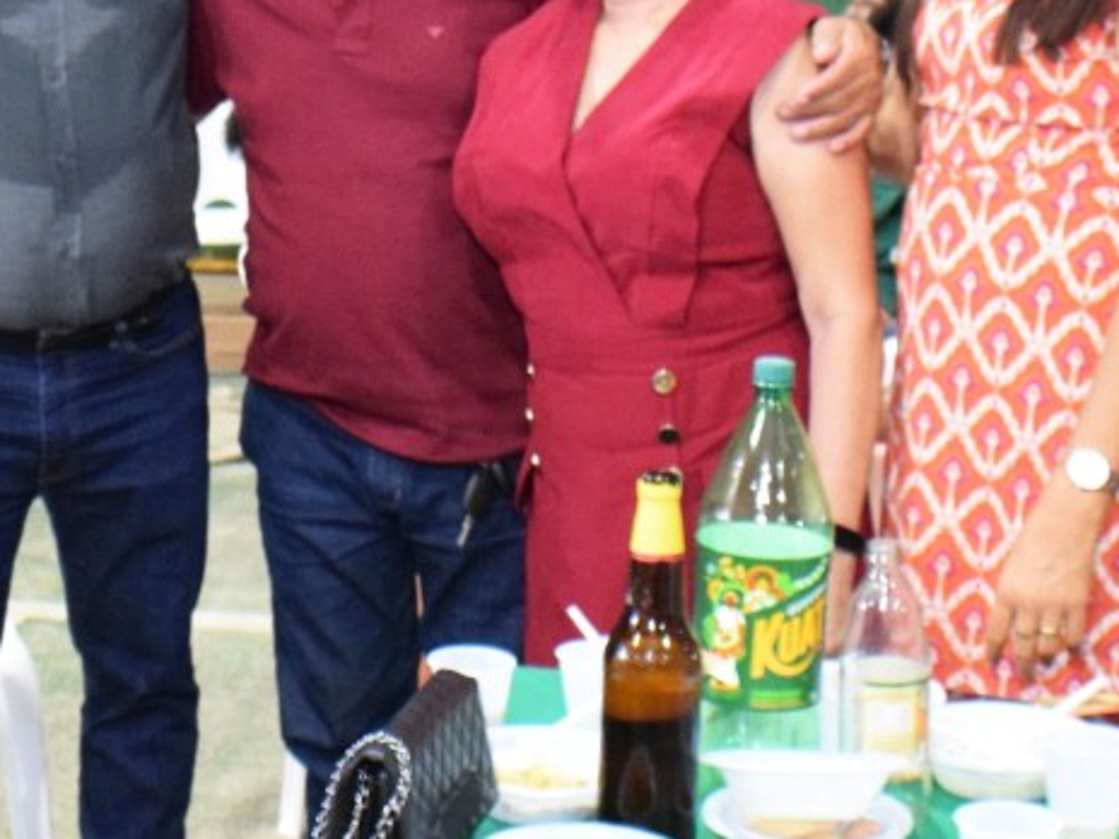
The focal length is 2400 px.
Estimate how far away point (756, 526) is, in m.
1.839
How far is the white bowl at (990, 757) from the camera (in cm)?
189.9
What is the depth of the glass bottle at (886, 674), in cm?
183.8
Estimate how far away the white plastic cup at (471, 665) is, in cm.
206.1
